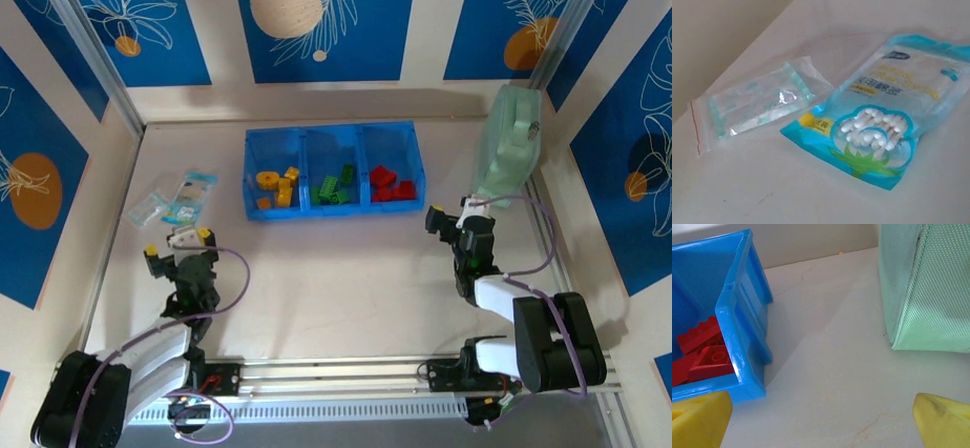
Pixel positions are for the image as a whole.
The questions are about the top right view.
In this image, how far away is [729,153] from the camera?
29.9 centimetres

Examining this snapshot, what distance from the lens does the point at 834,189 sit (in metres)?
0.26

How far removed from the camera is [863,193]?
10.03 inches

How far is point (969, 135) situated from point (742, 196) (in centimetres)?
16.3

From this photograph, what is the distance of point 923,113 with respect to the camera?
28.4cm

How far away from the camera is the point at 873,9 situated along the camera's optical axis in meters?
0.44

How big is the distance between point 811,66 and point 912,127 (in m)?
0.12

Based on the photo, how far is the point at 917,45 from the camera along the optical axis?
356 mm

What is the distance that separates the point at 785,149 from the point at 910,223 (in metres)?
0.10

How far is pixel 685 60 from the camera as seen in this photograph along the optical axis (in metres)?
0.40

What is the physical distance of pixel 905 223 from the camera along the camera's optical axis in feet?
0.77

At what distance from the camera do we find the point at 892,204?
24.6 centimetres

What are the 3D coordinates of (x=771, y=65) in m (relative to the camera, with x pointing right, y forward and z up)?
(-0.051, 0.383, 0.048)

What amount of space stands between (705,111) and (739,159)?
7.1 centimetres

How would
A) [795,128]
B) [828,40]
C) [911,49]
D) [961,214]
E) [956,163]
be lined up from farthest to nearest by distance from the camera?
[828,40], [911,49], [795,128], [956,163], [961,214]

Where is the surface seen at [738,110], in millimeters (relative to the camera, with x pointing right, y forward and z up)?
(-72, 327, 1)

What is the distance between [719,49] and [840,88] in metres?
0.19

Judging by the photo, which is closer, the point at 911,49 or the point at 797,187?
the point at 797,187

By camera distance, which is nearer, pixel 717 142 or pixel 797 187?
pixel 797 187

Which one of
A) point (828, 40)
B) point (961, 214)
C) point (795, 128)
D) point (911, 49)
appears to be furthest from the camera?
point (828, 40)

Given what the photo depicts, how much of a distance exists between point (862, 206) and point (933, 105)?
0.10 meters

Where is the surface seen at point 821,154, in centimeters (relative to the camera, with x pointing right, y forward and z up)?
(0.0, 27.2, -2.9)

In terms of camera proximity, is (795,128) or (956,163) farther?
(795,128)
